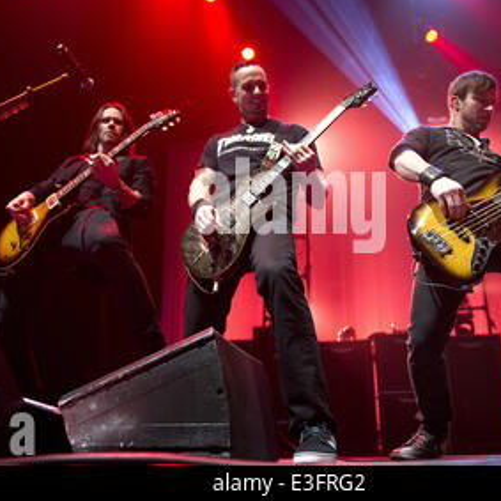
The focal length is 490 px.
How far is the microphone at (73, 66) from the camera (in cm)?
349.6
